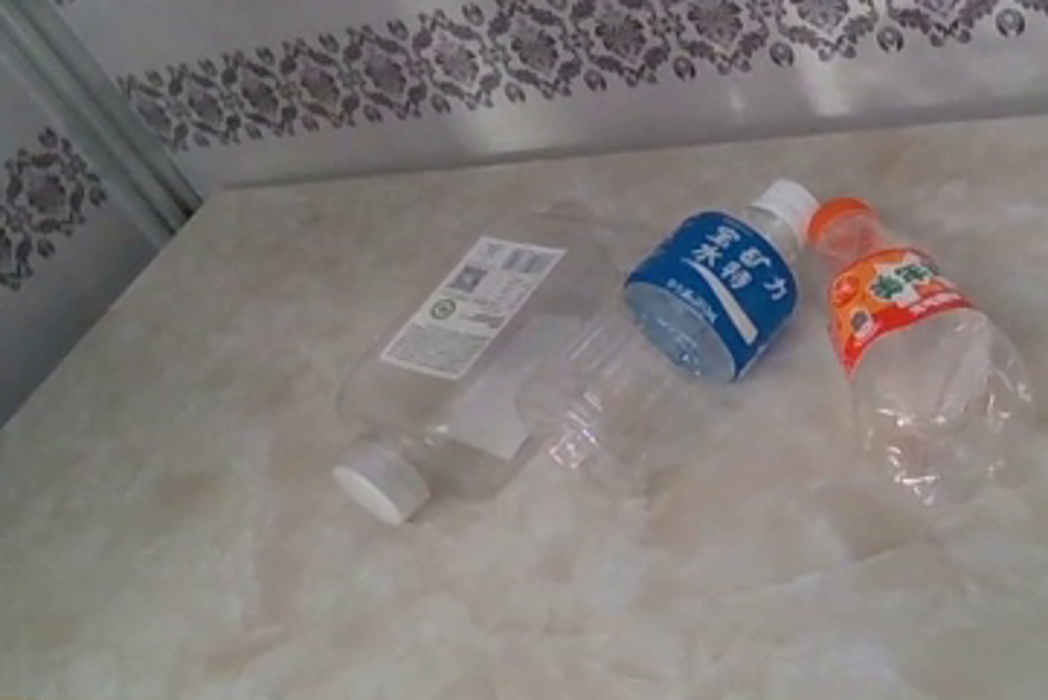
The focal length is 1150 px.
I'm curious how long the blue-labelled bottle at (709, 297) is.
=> 9.6 centimeters
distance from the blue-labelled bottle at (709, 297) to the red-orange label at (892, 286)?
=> 7.9 centimeters
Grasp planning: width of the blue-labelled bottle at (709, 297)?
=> 6.0 centimeters
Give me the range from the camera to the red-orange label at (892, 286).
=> 42.1 centimeters
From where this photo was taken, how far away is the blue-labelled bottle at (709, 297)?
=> 46.7 centimeters
